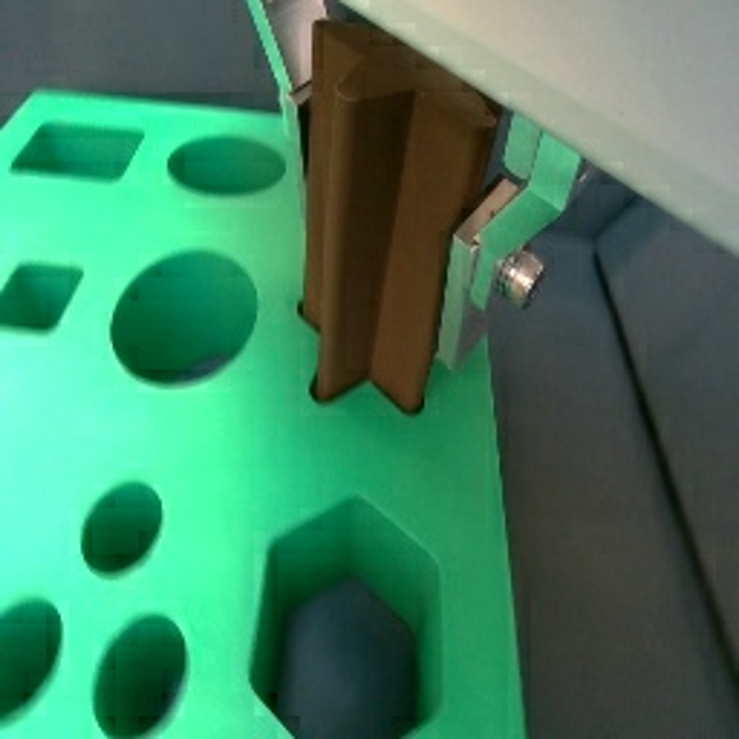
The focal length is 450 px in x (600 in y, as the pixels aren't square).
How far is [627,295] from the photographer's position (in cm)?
24.7

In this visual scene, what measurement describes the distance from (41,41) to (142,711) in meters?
0.26

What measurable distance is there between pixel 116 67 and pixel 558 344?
26.9cm

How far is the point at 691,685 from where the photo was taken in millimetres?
163

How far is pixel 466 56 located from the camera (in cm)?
7.4

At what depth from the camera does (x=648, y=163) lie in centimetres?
6.5

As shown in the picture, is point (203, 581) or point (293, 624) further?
point (293, 624)

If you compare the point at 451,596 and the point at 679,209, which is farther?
the point at 451,596

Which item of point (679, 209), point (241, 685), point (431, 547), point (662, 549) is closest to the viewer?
point (679, 209)

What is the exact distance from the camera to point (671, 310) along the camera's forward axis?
8.83 inches

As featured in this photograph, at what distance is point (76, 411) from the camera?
0.480 ft

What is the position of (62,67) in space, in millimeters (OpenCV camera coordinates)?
(-167, -126, 249)

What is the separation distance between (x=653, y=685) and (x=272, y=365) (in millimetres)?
164

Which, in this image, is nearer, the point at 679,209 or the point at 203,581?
the point at 679,209

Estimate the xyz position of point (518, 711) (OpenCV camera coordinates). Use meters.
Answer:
(0.039, 0.065, 0.112)

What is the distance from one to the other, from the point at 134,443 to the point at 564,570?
0.17 meters

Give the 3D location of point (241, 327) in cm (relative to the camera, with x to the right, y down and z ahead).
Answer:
(-5.5, -1.4, 20.5)

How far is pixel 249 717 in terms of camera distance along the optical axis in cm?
10.8

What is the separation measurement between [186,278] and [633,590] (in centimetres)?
20.8

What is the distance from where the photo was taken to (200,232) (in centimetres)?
19.2

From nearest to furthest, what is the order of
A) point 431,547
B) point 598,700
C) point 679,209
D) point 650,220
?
point 679,209
point 431,547
point 598,700
point 650,220

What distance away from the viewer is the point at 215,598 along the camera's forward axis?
0.12m

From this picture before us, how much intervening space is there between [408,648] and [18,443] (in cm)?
13.5
